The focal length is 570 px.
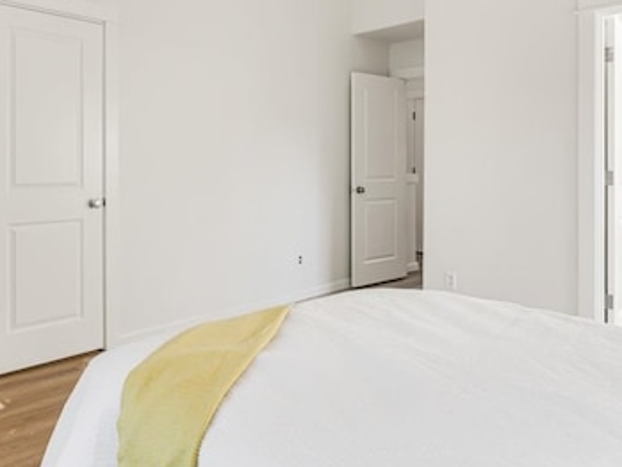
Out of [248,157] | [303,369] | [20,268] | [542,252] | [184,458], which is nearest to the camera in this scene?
[184,458]

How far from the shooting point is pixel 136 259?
3634 mm

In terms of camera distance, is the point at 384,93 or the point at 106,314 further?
the point at 384,93

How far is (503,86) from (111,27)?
2.49 m

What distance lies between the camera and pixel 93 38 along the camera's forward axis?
10.6 ft

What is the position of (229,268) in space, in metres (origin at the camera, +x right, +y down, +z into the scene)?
(-0.63, 0.25, 4.27)

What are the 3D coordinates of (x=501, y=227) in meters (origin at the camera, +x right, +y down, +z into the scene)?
(1.19, -0.06, 3.77)

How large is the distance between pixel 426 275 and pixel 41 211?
2.56 metres

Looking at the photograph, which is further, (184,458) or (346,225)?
(346,225)

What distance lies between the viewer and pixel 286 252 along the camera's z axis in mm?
4735

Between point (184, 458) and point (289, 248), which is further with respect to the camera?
point (289, 248)

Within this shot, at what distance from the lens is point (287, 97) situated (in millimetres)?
4614

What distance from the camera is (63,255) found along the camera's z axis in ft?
10.6

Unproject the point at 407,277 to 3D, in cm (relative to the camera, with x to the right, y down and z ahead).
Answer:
(94, 42, 593)

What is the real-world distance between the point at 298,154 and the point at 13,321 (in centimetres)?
259

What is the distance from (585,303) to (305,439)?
9.43ft

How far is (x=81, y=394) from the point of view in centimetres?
148

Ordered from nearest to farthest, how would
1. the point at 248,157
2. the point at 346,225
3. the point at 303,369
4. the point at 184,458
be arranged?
the point at 184,458 → the point at 303,369 → the point at 248,157 → the point at 346,225

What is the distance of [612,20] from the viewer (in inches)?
132

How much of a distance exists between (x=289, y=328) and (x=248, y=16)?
3219 millimetres

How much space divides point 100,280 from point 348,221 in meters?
2.53

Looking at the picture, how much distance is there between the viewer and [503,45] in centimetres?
365

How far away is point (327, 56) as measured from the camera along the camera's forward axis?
16.2ft
